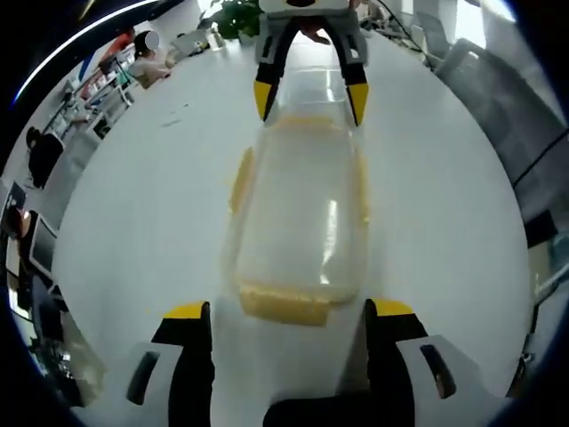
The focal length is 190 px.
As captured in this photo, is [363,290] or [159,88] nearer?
[363,290]

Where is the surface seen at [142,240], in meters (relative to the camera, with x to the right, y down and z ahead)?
(-0.173, 0.031, 0.173)

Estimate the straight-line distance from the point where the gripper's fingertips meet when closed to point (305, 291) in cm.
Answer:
1.6

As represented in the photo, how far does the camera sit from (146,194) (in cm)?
20.6

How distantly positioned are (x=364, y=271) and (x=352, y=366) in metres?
0.07

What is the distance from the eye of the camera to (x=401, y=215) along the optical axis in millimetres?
142

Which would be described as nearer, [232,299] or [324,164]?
[232,299]

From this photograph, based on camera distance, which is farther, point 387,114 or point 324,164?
point 387,114

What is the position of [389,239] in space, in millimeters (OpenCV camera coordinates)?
(80, 20, 135)

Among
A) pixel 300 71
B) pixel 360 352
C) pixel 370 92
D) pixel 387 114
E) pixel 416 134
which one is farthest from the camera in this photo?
pixel 300 71

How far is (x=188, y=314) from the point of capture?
85mm

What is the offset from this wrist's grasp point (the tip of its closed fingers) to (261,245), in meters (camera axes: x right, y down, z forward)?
(-0.019, -0.026, 0.025)

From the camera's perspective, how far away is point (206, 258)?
0.15 meters

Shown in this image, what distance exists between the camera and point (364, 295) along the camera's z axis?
120mm

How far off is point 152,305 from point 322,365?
0.17 meters

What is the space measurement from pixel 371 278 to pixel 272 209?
0.10m

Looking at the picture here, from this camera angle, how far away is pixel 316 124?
0.20 meters

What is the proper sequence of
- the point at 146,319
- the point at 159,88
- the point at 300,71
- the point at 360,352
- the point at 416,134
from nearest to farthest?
the point at 360,352, the point at 146,319, the point at 416,134, the point at 300,71, the point at 159,88

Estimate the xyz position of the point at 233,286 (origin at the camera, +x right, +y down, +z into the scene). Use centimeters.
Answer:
(-4.4, 5.6, 13.8)

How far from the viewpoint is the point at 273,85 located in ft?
0.55

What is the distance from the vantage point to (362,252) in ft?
0.44

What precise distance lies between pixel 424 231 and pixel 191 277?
208 millimetres

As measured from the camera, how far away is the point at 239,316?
0.13 meters

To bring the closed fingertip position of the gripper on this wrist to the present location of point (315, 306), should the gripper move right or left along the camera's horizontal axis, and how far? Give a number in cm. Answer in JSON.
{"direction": "right", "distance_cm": 2.1}

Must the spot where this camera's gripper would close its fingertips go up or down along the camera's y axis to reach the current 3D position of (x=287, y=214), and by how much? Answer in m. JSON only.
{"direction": "up", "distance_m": 0.050}

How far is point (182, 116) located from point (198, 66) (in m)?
0.47

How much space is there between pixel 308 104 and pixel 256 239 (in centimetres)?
19.5
